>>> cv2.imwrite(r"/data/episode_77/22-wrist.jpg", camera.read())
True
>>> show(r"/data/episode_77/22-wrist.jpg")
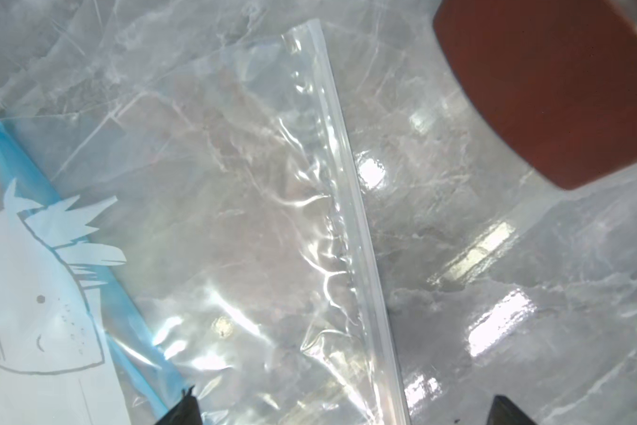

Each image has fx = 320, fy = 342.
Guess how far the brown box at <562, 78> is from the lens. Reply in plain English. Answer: 0.097 meters.
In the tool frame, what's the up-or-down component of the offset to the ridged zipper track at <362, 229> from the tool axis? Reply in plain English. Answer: The ridged zipper track at <362, 229> is 0.021 meters up.
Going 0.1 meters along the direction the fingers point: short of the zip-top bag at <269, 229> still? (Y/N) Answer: N
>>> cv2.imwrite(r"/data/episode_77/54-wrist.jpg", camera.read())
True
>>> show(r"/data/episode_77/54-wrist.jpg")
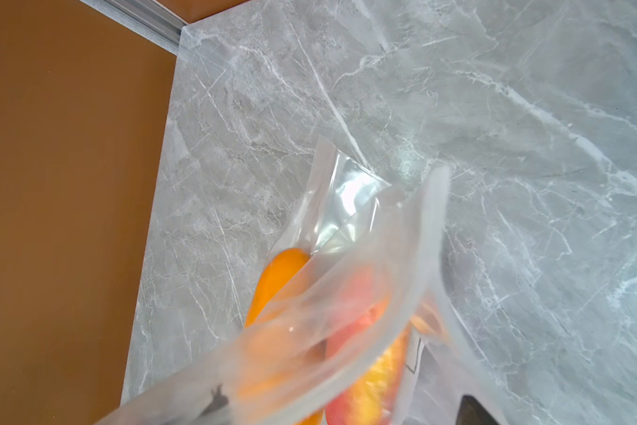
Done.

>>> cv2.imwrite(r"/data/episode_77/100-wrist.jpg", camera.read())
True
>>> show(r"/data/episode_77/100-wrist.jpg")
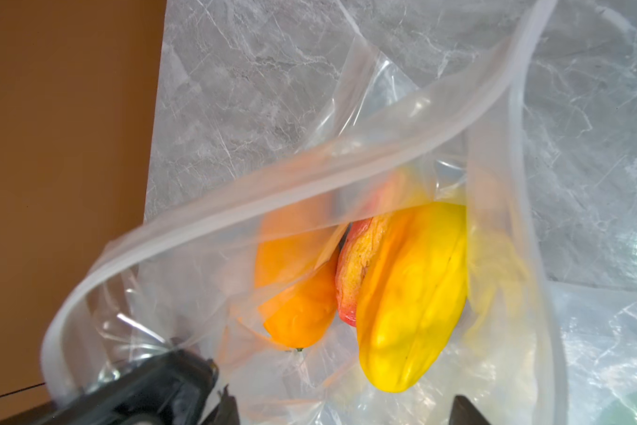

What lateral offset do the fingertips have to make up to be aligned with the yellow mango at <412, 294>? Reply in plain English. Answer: It comes to 0.036 meters right.
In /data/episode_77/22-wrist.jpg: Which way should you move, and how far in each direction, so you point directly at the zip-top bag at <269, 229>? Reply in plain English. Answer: Translate 0.039 meters left and 0.018 meters up.
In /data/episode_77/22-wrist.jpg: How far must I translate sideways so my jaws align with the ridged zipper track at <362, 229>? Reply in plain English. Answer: About 0.007 meters right.
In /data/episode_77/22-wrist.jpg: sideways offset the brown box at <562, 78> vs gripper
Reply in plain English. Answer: About 0.066 meters right, I think.
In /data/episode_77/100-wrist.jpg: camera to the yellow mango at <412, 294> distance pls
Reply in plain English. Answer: That's 0.174 meters.
